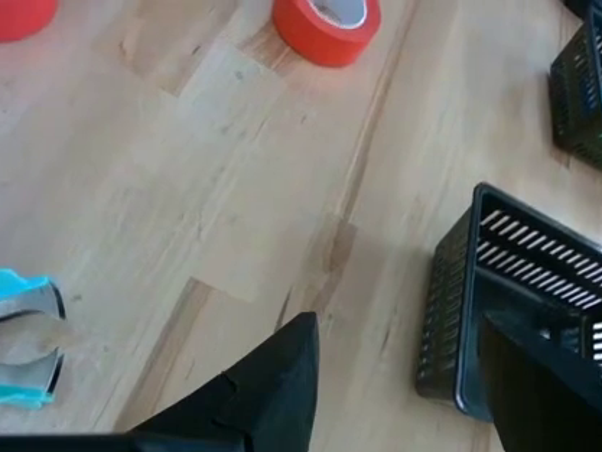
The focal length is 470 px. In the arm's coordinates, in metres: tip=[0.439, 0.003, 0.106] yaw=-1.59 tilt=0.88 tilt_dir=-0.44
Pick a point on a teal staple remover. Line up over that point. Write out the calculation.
Teal staple remover: at (6, 296)
Going straight down, the gripper lands at: (270, 397)
Offset right in the picture ~ -0.097 m
Offset up in the picture ~ 0.022 m
Picture right, in the arm's axes = (cos(yaw), sin(yaw)) = (cos(-1.59), sin(-1.59)) = (-0.019, -1.000)
Picture up, in the arm's axes = (-sin(yaw), cos(yaw)) = (1.000, -0.019)
Move = offset right * picture right + offset up * picture up = -0.097 * (-0.019, -1.000) + 0.022 * (1.000, -0.019) = (0.024, 0.097) m
New position = tip + move = (0.439, 0.003) + (0.024, 0.097) = (0.463, 0.100) m
Length of the move = sqrt(0.024**2 + 0.097**2) = 0.100 m
Lined up already (within 0.02 m)? 0.100 >= 0.02, so no
